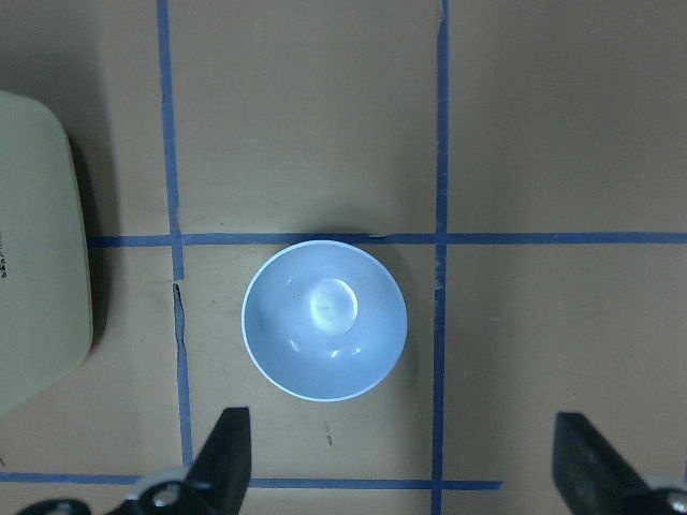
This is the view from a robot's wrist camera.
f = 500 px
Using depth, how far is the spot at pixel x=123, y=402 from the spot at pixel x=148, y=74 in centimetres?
28 centimeters
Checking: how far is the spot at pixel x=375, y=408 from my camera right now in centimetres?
44 centimeters
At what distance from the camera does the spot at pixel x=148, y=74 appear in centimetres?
39 centimeters
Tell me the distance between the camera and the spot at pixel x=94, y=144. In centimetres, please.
40 centimeters
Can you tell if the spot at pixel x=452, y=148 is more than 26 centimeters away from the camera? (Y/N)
Y
